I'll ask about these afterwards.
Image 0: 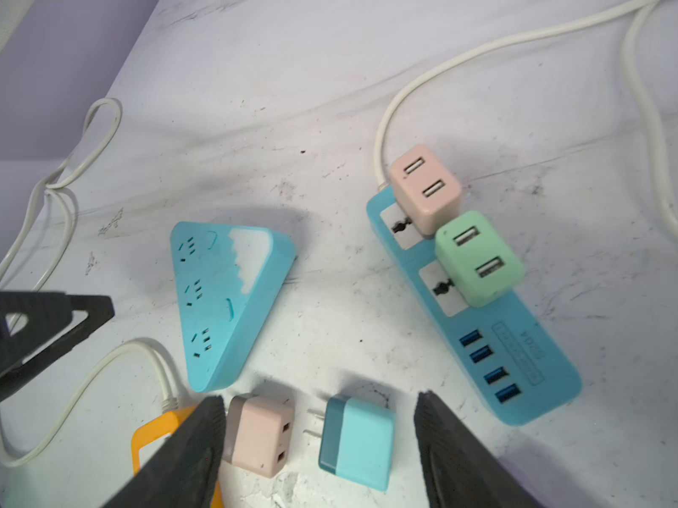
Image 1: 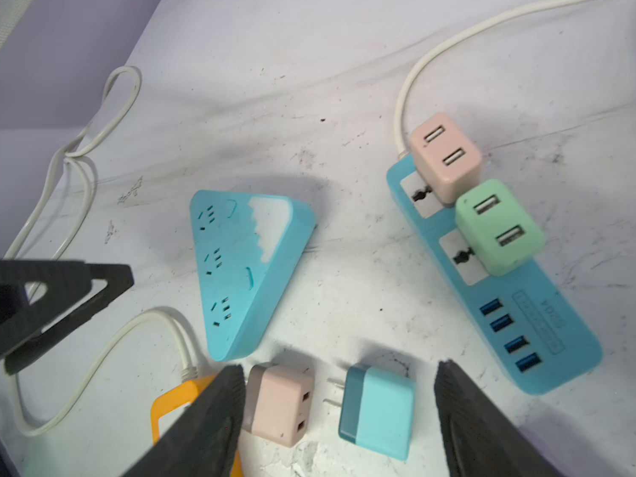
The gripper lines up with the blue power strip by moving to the right.
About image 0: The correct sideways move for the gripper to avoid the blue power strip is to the left.
